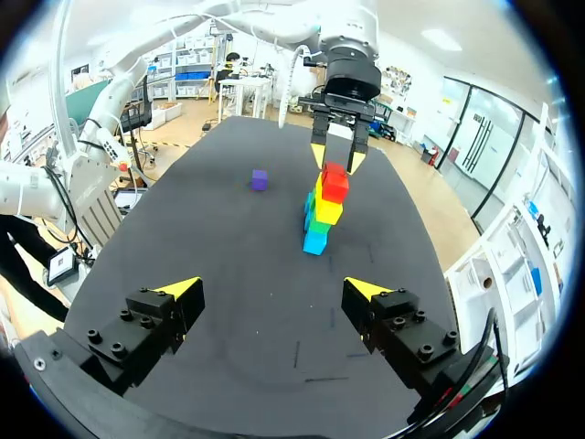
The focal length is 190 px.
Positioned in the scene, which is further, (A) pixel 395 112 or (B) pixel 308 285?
(A) pixel 395 112

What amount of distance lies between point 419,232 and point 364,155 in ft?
0.969

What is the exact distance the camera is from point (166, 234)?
28.0 cm

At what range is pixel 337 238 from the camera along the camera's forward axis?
340 millimetres

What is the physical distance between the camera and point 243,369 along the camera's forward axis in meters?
0.167

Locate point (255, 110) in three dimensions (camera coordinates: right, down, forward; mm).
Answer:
(-350, -1461, 2459)

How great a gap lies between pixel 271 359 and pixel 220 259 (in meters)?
0.160

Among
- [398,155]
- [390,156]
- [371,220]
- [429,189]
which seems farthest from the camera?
[398,155]

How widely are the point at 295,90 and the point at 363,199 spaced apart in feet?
13.316

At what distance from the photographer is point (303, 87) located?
3.493 metres

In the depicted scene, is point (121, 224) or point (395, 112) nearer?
point (121, 224)

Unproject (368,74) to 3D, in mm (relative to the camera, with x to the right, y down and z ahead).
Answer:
(99, -155, 158)

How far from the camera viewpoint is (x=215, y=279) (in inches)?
9.71

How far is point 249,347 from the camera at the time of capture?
18.9 centimetres

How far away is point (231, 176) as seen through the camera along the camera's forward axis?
0.421 meters

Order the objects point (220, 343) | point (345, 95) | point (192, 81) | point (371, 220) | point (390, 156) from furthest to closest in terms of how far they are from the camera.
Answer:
1. point (192, 81)
2. point (390, 156)
3. point (371, 220)
4. point (345, 95)
5. point (220, 343)

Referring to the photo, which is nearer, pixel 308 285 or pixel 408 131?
pixel 308 285

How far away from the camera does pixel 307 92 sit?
3.555m

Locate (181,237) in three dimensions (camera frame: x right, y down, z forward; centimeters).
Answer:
(-16.0, 4.0, 28.4)

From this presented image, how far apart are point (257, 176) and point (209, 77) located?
441.0 centimetres

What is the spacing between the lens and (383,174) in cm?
57.4

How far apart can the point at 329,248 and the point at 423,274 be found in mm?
221

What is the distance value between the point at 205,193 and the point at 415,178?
10.423 ft
